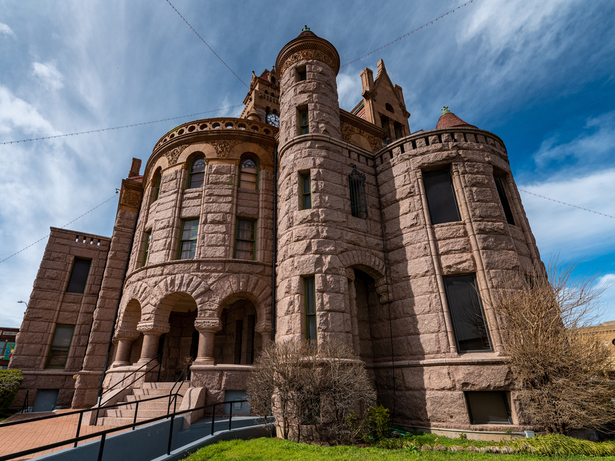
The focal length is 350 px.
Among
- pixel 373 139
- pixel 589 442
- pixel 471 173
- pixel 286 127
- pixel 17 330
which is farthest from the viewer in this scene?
pixel 17 330

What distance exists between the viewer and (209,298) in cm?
1292

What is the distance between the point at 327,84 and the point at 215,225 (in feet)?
25.1

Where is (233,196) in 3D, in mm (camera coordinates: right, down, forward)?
(-3215, -1460, 14928)

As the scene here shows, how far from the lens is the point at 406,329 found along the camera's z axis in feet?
35.9

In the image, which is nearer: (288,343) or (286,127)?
(288,343)

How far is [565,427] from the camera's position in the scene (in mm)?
8206

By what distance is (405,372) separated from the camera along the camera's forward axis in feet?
34.3

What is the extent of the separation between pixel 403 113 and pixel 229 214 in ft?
48.7

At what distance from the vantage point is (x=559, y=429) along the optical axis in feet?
27.1

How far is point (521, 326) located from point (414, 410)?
3725 millimetres

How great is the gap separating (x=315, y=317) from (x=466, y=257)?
504 centimetres

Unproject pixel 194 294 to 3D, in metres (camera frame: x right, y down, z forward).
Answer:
(-4.28, 2.43, 13.03)

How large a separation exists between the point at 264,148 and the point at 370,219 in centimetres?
665

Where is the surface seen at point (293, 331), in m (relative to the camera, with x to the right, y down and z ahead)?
(-0.44, 3.02, 10.42)

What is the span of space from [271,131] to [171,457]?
1381cm

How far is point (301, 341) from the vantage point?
9938 mm

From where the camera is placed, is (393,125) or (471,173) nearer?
(471,173)

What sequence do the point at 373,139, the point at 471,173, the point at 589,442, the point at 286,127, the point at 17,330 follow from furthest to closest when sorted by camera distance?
the point at 17,330, the point at 373,139, the point at 286,127, the point at 471,173, the point at 589,442

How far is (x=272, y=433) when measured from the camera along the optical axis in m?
9.28

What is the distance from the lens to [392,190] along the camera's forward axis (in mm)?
13058

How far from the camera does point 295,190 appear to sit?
12290mm
